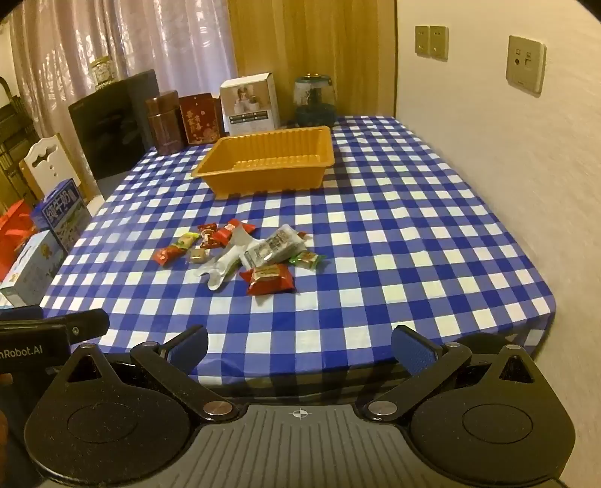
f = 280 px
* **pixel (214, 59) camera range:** 50.3 in
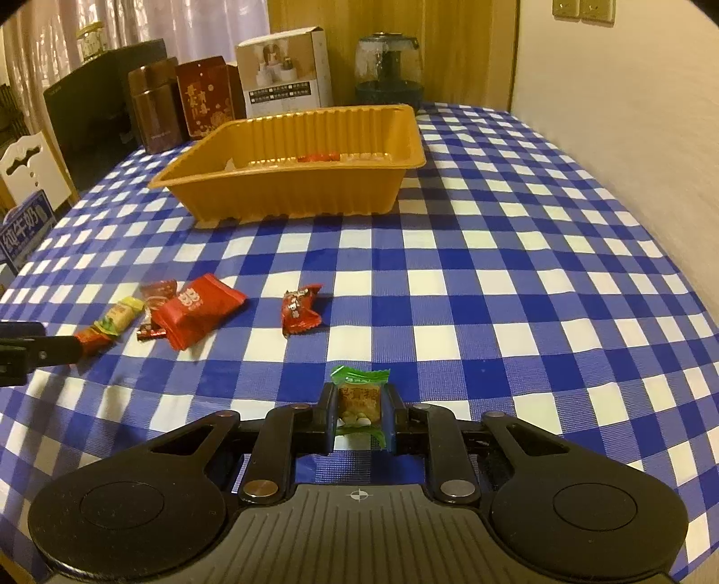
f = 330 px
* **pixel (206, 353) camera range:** 8.3 in
